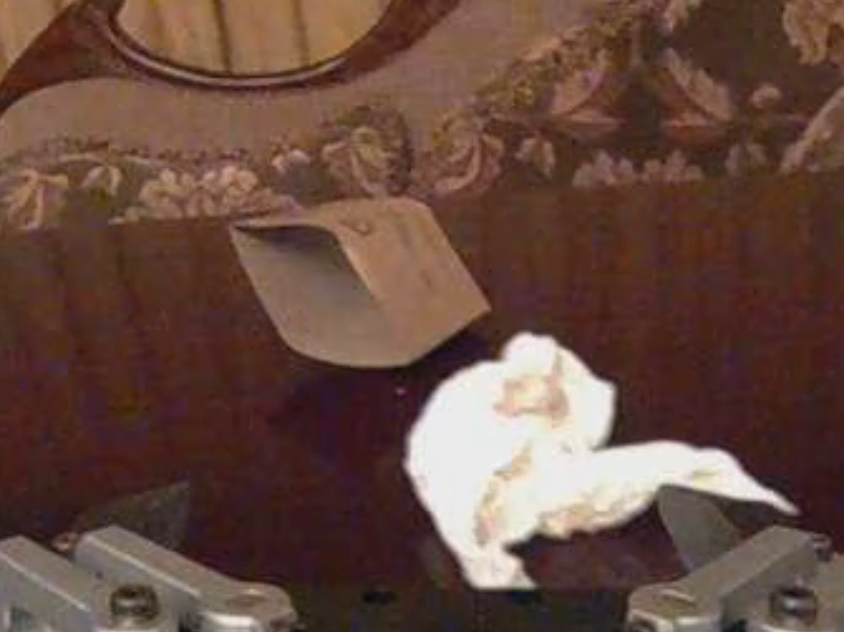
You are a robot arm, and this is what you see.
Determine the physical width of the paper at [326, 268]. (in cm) 7.8 centimetres
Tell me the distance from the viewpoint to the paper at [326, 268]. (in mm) 416 millimetres
